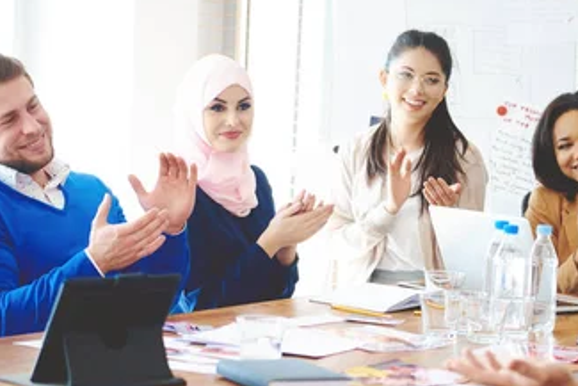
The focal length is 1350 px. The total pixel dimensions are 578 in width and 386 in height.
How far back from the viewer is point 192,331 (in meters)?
2.55

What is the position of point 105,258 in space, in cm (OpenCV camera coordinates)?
(-36, 13, 265)

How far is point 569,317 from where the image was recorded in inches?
118

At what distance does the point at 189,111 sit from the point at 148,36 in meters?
1.33

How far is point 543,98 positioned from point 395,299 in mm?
1833

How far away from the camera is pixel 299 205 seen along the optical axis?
130 inches

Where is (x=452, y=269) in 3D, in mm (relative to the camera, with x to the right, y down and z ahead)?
(367, 171, 3027)

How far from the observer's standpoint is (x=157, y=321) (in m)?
2.07

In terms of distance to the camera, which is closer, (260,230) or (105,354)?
(105,354)

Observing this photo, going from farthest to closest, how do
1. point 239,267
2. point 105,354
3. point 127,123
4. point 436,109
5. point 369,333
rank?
point 127,123 → point 436,109 → point 239,267 → point 369,333 → point 105,354

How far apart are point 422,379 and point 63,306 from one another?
59 cm

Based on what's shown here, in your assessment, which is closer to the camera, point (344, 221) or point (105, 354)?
point (105, 354)

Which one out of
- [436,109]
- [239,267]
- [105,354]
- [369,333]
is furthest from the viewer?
[436,109]

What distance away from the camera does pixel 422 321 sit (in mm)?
2681

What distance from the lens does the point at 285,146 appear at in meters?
5.22

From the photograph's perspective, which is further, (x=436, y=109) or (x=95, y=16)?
(x=95, y=16)

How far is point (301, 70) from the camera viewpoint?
519 centimetres

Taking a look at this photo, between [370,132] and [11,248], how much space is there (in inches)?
57.5

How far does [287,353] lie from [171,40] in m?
2.82

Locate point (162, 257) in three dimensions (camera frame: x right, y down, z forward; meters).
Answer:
(-0.28, 0.14, 3.05)

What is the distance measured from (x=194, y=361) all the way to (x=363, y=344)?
39 cm

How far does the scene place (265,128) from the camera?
5.24 m

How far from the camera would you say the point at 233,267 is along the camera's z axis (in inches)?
131
